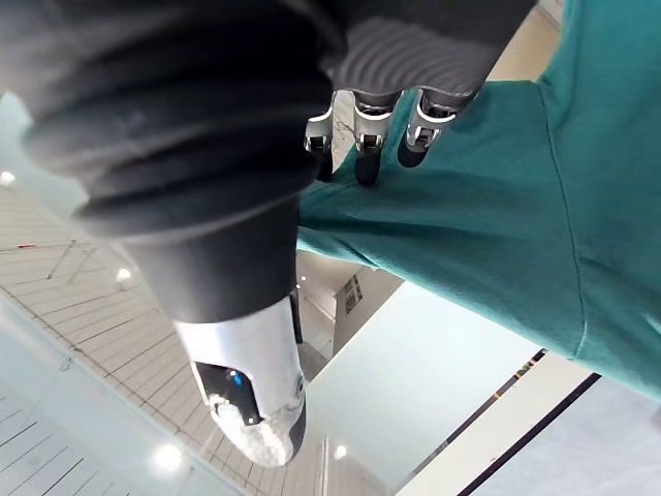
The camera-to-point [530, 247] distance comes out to 12.9 cm.
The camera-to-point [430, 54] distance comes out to 5.6 cm.
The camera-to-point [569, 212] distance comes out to 13.2 cm.
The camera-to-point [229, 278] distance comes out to 5.6 cm.
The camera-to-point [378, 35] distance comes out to 5.2 cm.
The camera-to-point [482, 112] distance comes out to 14.6 cm.
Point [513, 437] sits 48.6 cm from the camera.
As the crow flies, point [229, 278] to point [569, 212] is 14.7 cm.
